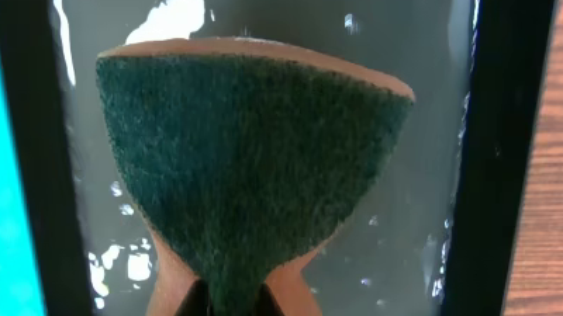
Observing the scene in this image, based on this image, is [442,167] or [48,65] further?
[442,167]

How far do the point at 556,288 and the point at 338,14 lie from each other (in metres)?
0.177

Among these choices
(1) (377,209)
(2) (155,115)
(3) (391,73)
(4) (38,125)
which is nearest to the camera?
(2) (155,115)

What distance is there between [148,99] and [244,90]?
0.017m

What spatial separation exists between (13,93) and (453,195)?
19.0 cm

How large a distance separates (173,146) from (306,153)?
0.023 m

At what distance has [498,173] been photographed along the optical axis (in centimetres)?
18.9

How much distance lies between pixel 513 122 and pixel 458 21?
0.046 meters

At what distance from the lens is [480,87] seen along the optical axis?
0.193 meters

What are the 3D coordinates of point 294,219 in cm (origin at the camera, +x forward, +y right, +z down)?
(8.3, 0.2, 1.1)

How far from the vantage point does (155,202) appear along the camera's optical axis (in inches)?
3.20

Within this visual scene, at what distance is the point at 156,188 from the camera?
0.081 meters

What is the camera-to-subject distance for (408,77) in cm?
19.8

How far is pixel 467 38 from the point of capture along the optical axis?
0.193 meters

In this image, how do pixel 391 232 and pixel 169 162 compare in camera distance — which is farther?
pixel 391 232

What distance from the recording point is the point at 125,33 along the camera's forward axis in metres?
0.181

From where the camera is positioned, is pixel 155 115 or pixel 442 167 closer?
pixel 155 115

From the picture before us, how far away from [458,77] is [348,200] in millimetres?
135

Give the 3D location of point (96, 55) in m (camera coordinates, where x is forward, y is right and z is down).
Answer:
(0.183, -0.078, -0.043)

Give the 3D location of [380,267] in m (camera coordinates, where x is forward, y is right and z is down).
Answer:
(0.229, 0.047, 0.053)

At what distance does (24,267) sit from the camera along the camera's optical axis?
0.708 ft

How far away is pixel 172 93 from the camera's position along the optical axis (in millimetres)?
78

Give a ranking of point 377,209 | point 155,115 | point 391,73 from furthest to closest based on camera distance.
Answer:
point 377,209 → point 391,73 → point 155,115
